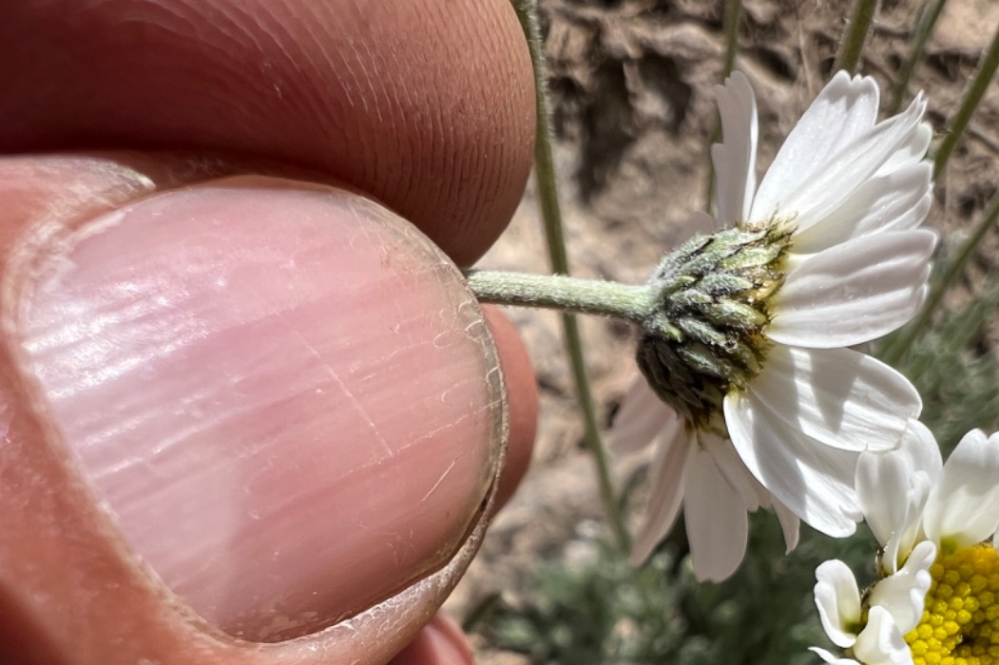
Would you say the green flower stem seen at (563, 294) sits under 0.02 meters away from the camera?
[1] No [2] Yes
1
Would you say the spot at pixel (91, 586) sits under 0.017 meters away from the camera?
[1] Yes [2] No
2
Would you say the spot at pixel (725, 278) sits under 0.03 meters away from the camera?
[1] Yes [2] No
2
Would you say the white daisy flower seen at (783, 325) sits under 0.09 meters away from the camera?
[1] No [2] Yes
2
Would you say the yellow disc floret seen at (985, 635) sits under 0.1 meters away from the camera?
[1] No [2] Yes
2
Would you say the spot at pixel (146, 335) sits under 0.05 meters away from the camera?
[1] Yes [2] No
1
